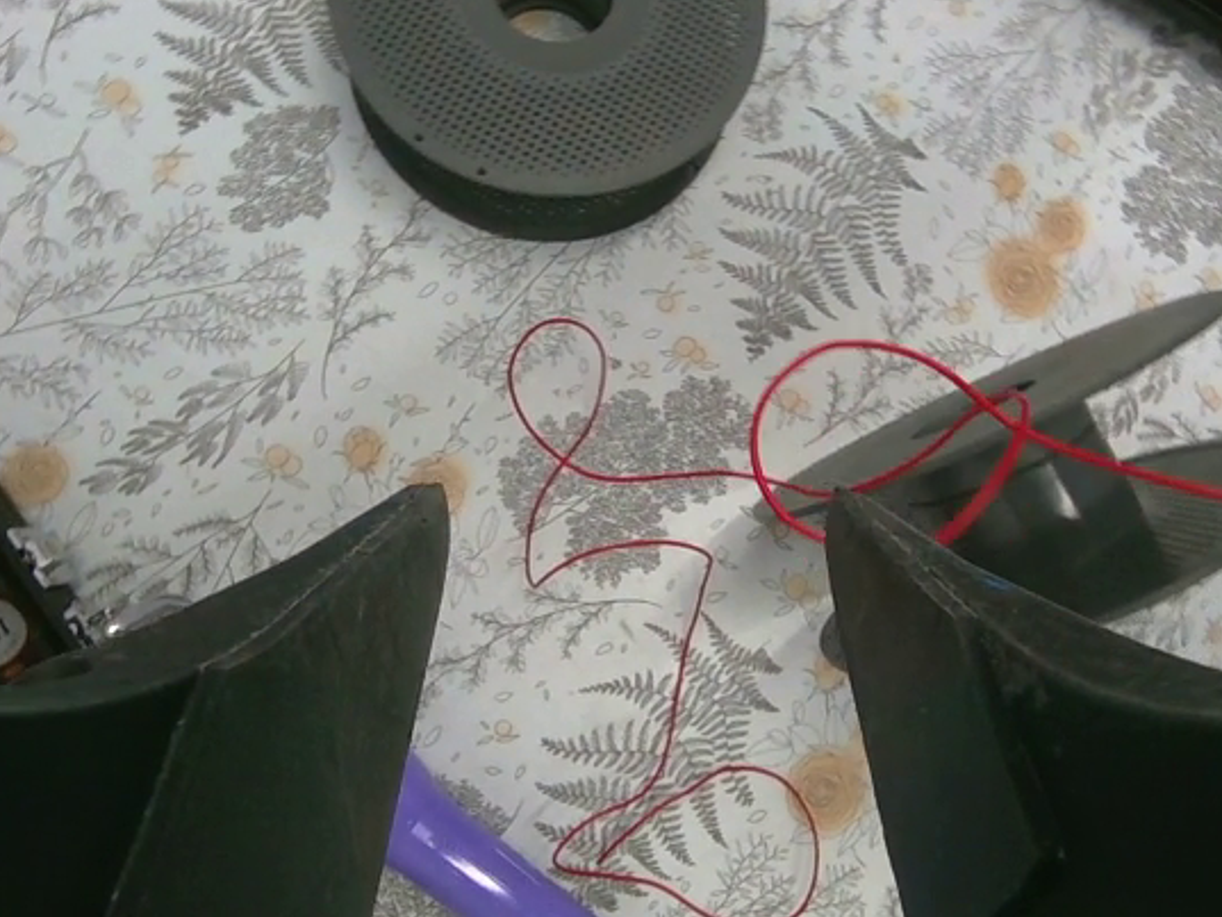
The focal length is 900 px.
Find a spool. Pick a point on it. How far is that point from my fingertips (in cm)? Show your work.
Where the fingertips would meet: pixel (636, 510), depth ≈ 14.9 cm
Spool: pixel (542, 137), depth ≈ 38.9 cm
Forward = object depth − fingertip depth = 38.9 − 14.9 = 24.0 cm
Right of the fingertips ≈ -4.3 cm
Down from the fingertips ≈ -13.3 cm
Total distance = √(forward² + right² + down²) = √(24.0² + (-4.3)² + (-13.3)²) = 27.8 cm
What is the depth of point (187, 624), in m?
0.087
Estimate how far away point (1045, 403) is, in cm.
31.1
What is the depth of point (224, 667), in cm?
7.4
